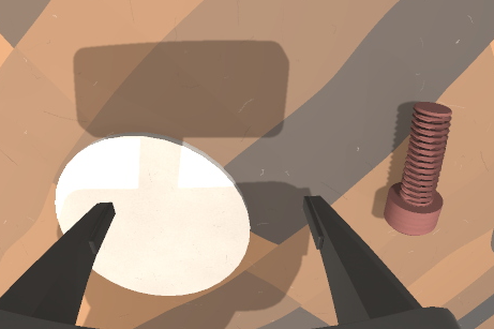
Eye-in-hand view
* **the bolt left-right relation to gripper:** Right.
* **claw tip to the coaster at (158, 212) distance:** 1.0 inches.
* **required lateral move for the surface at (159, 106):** Left.
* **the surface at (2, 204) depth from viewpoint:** 5.3 inches.
